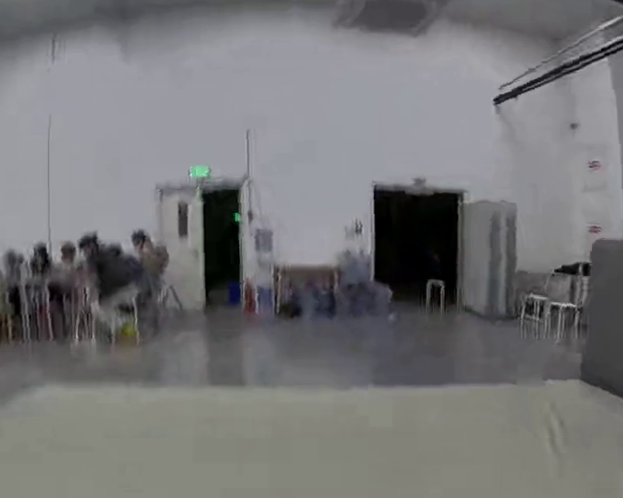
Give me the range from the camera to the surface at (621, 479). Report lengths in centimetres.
69.4 centimetres

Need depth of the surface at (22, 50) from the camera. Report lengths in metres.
6.698 metres

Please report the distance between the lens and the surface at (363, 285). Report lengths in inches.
262.0 inches

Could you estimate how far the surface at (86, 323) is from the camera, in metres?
4.735 metres

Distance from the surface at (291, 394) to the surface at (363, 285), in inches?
213.4 inches

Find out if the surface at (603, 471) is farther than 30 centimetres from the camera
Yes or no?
yes

